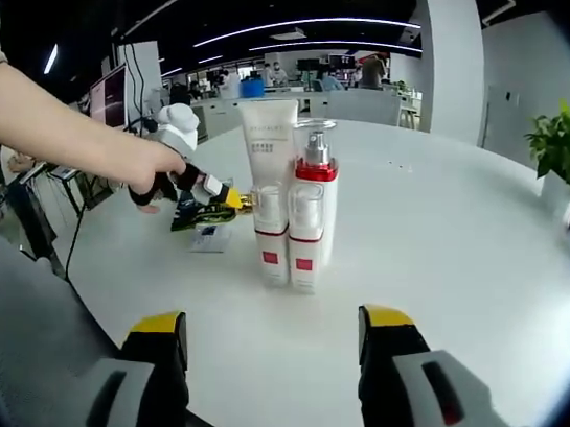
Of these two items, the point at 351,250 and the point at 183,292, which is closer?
the point at 183,292

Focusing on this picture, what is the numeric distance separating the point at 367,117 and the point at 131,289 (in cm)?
125.9

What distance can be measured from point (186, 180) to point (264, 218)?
15.7 centimetres

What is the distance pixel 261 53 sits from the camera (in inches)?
167.02

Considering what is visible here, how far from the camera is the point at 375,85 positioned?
295.4cm

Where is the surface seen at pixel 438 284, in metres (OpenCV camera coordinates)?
(0.192, 0.087, 0.214)

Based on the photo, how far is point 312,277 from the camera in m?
0.209

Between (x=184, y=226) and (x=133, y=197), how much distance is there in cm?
12.1

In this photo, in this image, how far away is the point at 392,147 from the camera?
63.2 centimetres

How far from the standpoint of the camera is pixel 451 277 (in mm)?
218

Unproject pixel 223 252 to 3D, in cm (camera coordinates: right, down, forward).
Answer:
(-8.3, 5.3, 28.8)

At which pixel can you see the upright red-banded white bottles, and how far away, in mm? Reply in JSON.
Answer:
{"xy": [300, 210], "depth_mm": 172}

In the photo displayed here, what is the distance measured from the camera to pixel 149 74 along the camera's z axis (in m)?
2.956

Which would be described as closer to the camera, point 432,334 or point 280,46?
point 432,334

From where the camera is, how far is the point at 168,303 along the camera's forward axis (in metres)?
0.217

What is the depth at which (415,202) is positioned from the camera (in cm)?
36.7

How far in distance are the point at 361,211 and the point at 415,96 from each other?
16.011ft

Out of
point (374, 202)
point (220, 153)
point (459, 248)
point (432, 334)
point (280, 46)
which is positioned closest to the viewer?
point (432, 334)
